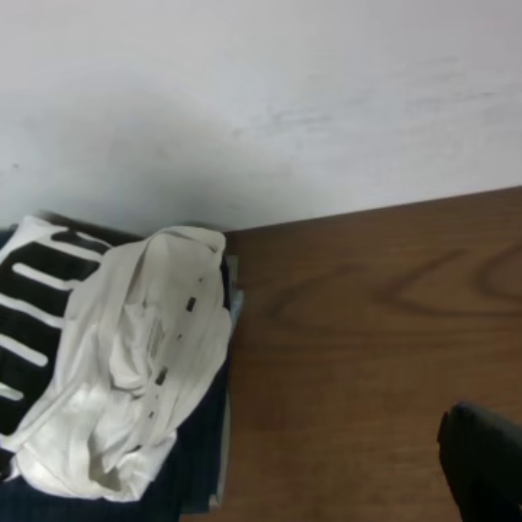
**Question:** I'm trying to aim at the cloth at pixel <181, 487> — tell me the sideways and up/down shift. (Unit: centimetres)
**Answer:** left by 2.8 centimeters, then down by 23.6 centimeters

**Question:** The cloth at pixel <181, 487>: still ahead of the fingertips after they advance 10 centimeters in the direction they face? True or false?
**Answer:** true

